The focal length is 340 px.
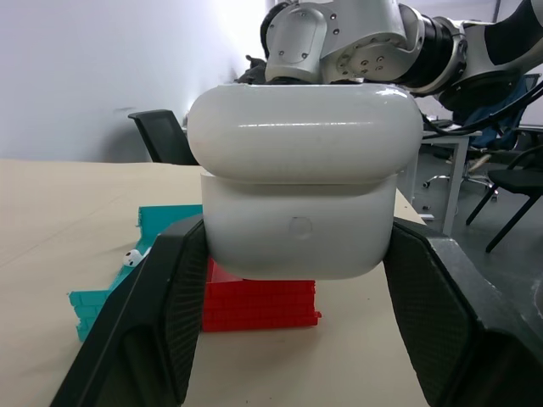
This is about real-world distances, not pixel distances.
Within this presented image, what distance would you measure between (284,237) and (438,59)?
0.939ft

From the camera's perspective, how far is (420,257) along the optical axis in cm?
7.3

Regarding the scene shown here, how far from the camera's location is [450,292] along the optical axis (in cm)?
6.1

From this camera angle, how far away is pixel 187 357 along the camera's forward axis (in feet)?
0.234

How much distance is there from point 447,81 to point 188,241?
32.0cm

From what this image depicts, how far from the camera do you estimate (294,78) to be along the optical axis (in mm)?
251

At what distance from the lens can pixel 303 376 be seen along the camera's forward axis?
20.6 centimetres

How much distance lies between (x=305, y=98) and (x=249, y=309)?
171 mm

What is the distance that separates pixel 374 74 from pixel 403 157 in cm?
22.8

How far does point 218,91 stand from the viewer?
7.9cm

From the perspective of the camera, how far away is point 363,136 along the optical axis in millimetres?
72

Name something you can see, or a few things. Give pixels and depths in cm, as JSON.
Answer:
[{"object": "case", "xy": [304, 212], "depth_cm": 8.0}]

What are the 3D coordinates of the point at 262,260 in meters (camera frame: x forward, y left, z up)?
(0.086, 0.002, -0.015)

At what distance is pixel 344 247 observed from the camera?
82 mm

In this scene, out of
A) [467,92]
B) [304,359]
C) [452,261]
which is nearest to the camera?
[452,261]

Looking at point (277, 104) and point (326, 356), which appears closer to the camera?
point (277, 104)

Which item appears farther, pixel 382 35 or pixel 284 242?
pixel 382 35

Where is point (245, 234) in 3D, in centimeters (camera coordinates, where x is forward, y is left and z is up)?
(8.3, 0.6, -0.8)
